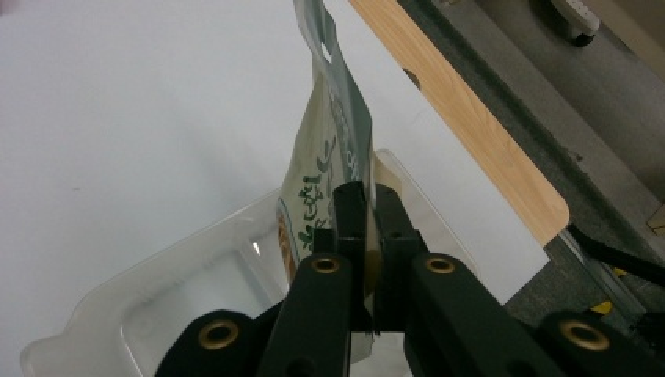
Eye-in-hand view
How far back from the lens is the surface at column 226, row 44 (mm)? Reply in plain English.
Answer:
I'd estimate 360 mm.
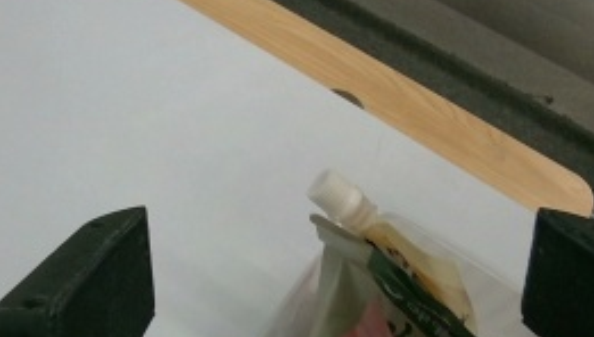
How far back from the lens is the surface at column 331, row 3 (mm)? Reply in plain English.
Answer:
I'd estimate 1525 mm.
